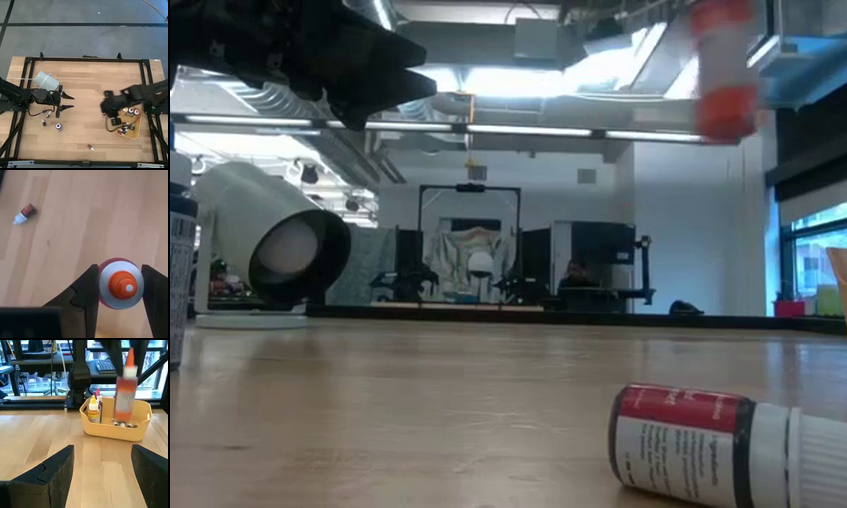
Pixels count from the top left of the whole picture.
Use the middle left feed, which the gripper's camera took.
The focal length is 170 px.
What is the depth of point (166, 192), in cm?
31.9
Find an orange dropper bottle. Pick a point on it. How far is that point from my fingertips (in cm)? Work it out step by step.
Where the fingertips would meet: pixel (118, 273), depth ≈ 10.9 cm
Orange dropper bottle: pixel (120, 284), depth ≈ 8.3 cm
Ahead = object depth − fingertip depth = 8.3 − 10.9 = -2.6 cm
Right of the fingertips ≈ -0.2 cm
Down from the fingertips ≈ 0.1 cm
Total distance = √(ahead² + right² + down²) = √((-2.6)² + (-0.2)² + 0.1²) = 2.6 cm
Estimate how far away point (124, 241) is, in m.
0.310
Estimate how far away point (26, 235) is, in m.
0.313
